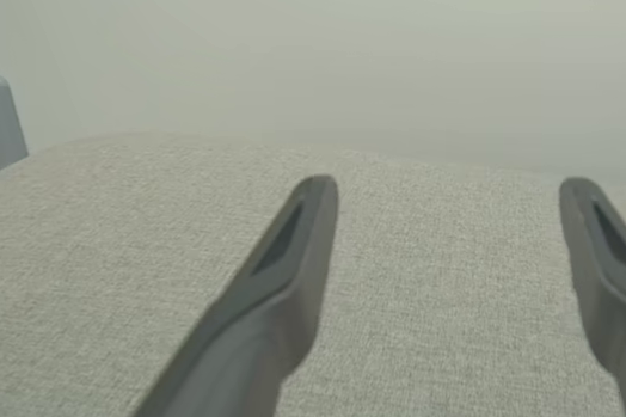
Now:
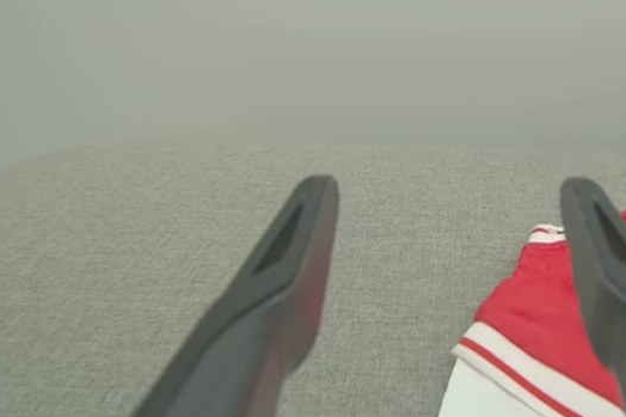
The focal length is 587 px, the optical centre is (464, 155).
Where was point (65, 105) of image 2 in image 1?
[105, 86]
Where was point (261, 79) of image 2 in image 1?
[299, 78]
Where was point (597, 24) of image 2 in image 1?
out of view
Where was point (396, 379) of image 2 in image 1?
[424, 413]
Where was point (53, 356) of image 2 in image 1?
[80, 351]
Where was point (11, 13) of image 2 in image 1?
out of view
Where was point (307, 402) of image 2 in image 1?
out of view
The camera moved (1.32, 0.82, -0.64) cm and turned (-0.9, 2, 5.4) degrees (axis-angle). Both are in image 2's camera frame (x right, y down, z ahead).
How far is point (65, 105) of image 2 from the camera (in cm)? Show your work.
Same point in image 1: (105, 86)
Lens distortion: small
Corrected for the turn = (105, 86) rotated by (0.9, -2, -5.4) degrees = (70, 111)
Disparity in y = 111 - 105 = 6 px, too small to triangulate
Estimated depth ≈ 75.1 cm
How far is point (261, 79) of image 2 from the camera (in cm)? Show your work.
Same point in image 1: (299, 78)
Lens distortion: small
Corrected for the turn = (299, 78) rotated by (0.9, -2, -5.4) degrees = (269, 85)
Disparity in x = 269 - 261 = 8 px, too small to triangulate
Estimated depth ≈ 71.6 cm
